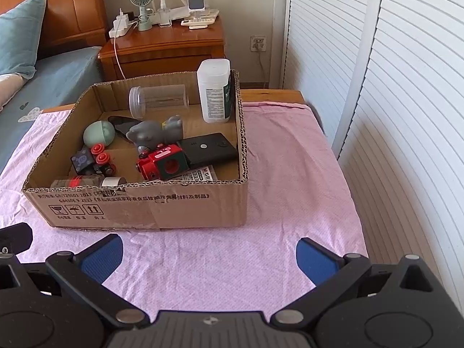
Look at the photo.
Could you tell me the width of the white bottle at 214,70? About 0.043 m
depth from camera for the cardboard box About 0.263 m
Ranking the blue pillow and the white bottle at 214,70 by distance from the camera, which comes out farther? The blue pillow
